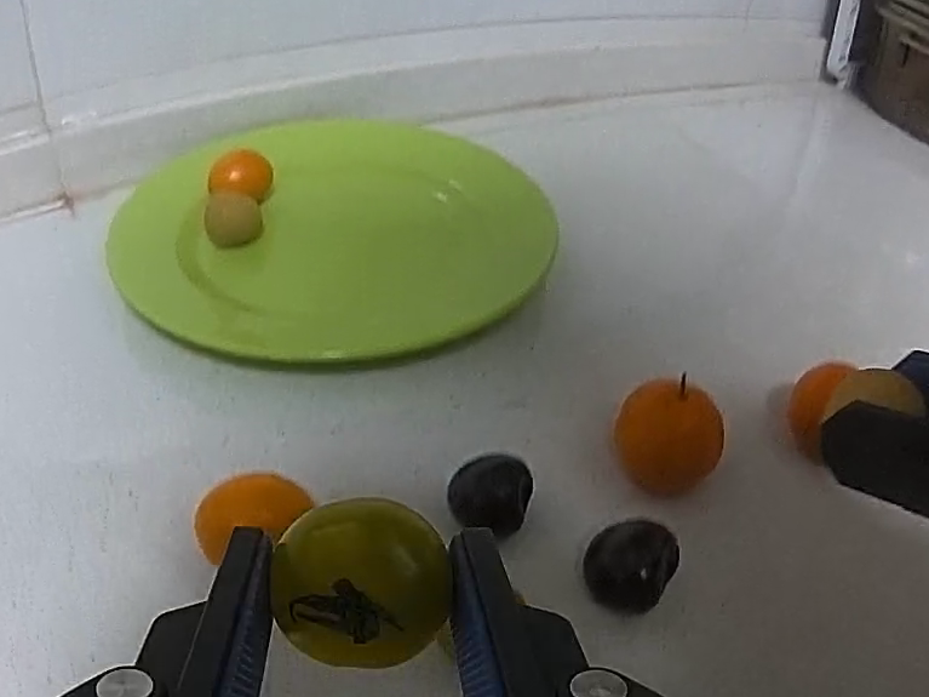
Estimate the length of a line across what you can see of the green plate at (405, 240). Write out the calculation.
True span ≈ 21.5 cm
Edges: (108, 241), (556, 241)
Span in the image = 556 − 108 = 448 px
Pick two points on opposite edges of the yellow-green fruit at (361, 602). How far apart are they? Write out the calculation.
True span ≈ 2.6 cm
Edges: (361, 498), (361, 667)
Span in the image = 667 − 498 = 169 px
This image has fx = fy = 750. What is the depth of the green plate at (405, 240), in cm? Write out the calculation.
Depth = focal length × true span / span in the image = 750 × 21.5 / 448 = 36.0 cm
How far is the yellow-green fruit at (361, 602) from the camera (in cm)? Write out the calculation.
Depth = focal length × true span / span in the image = 750 × 2.6 / 169 = 11.5 cm
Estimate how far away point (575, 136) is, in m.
0.48
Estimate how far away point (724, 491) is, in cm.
24.8
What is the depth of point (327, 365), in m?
0.30
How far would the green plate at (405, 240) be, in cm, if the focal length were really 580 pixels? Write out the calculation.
Depth = focal length × true span / span in the image = 580 × 21.5 / 448 = 27.8 cm
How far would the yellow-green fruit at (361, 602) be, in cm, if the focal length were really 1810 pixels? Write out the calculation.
Depth = focal length × true span / span in the image = 1810 × 2.6 / 169 = 27.8 cm
